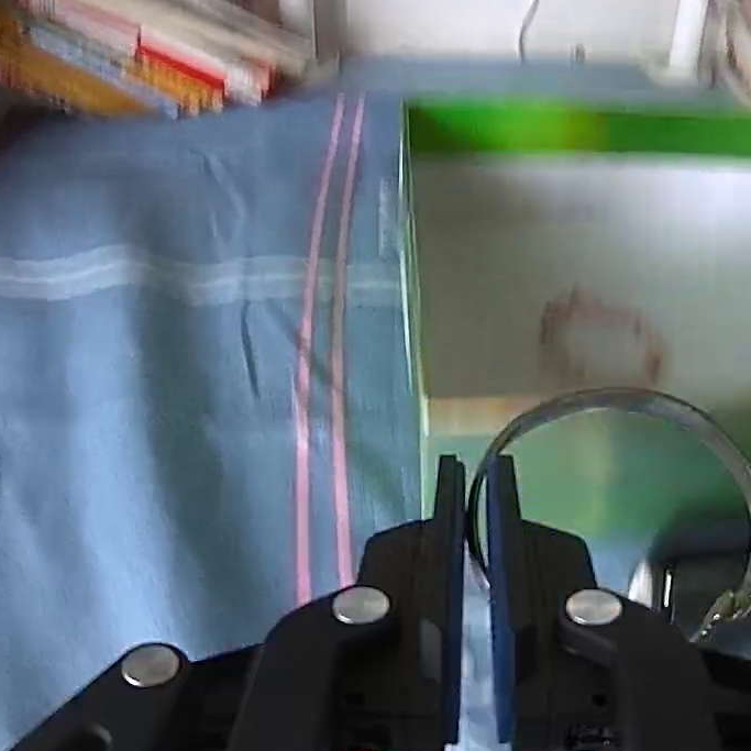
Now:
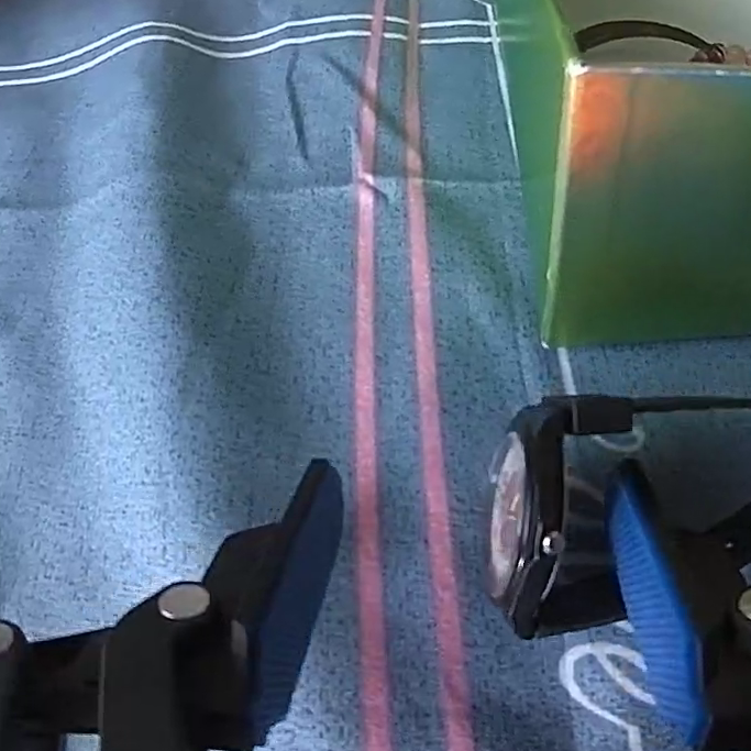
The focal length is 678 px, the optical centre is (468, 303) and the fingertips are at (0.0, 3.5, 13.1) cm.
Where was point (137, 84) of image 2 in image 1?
[120, 314]
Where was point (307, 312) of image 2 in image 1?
[262, 533]
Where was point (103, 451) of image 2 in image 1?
[124, 616]
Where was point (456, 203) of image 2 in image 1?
[368, 445]
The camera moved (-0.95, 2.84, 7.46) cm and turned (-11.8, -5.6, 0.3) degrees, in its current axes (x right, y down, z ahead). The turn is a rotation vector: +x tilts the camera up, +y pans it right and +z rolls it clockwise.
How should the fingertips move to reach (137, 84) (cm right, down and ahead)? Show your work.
In image 1: (120, 314)
Lens distortion: too large to triangulate
Depth by eye ~ 22.6 cm
Right of the camera ~ -12.6 cm
Down from the camera ~ -8.3 cm
From the fingertips = (right, down, depth) - fingertips = (-12.6, -8.3, 22.6) - (0.0, 3.5, 13.1) = (-12.6, -11.8, 9.5) cm
Would closing now pinch that exact spot? no
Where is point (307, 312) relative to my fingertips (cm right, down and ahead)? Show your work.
In image 1: (262, 533)
Lens distortion: too large to triangulate
Depth by eye ~ 16.2 cm
Right of the camera = (x - centre x) * depth / focal length = (307 - 468) * 16.2 / 678 = -3.8 cm
Down from the camera = (y - centre y) * depth / focal length = (312 - 303) * 16.2 / 678 = 0.2 cm
From the fingertips = (right, down, depth) - fingertips = (-3.8, 0.2, 16.2) - (0.0, 3.5, 13.1) = (-3.8, -3.3, 3.1) cm
Would closing now pinch that exact spot? no
